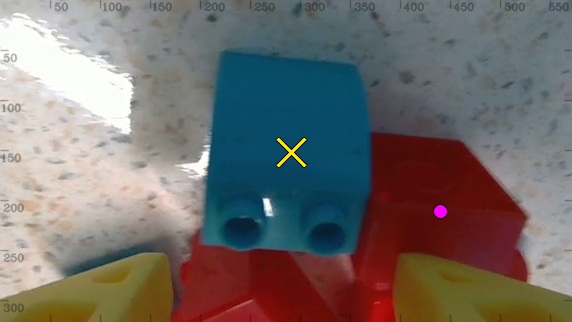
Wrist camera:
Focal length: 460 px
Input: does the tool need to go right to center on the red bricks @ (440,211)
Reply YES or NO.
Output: YES
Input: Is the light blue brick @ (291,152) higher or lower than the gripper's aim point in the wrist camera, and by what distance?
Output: 2.6 cm up.
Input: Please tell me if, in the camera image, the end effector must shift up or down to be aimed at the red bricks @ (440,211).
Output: Up, in its own frame.
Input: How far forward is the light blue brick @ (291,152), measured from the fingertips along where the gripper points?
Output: 0.6 cm along the approach axis.
